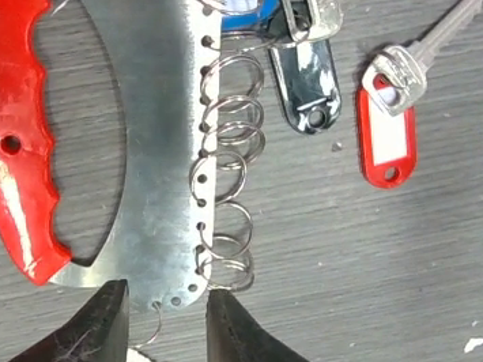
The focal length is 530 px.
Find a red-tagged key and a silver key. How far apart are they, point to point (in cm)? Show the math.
Red-tagged key: pixel (388, 142), depth ~ 20.8 cm
Silver key: pixel (400, 67), depth ~ 19.5 cm
Difference across the image ~ 2.5 cm
Depth difference = 20.8 - 19.5 = 1.3 cm
Straight-line distance = sqrt(difference across the image**2 + depth difference**2) = sqrt(2.5**2 + 1.3**2) = 2.8 cm
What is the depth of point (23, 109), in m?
0.186
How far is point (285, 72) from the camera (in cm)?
19.3
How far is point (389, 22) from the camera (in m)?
0.191
